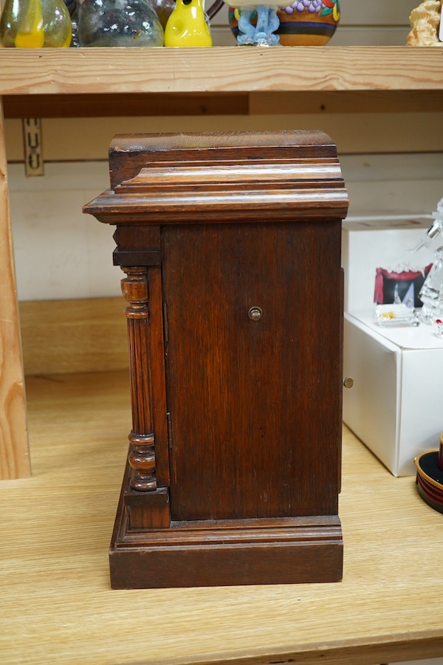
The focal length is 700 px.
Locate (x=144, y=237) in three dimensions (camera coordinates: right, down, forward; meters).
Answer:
(-0.08, -0.10, 0.74)

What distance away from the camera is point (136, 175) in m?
0.74

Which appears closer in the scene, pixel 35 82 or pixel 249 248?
pixel 249 248

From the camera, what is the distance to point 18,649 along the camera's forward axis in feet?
2.27

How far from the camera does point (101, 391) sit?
1404 mm

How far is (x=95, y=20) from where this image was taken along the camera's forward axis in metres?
0.98

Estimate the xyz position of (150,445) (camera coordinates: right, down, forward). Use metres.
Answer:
(-0.08, 0.13, 0.78)

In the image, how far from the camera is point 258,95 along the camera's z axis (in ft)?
4.64

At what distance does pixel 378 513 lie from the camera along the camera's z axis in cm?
94

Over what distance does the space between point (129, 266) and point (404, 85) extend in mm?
491

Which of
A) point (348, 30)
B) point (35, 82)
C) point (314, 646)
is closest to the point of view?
point (314, 646)

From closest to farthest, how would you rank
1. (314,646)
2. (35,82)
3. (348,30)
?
(314,646) → (35,82) → (348,30)

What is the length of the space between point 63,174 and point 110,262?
206mm

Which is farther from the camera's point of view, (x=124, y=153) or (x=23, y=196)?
(x=23, y=196)

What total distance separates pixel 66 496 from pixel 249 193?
0.54 m

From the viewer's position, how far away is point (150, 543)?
0.79m

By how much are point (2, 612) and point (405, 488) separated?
0.57 metres

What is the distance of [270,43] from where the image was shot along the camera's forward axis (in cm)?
100

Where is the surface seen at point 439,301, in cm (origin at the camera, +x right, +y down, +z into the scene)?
(35, -5, 112)

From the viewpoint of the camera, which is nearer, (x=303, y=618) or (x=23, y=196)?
(x=303, y=618)

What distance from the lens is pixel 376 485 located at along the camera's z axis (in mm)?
1016

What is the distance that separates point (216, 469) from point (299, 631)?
190mm

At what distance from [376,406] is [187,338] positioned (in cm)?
43
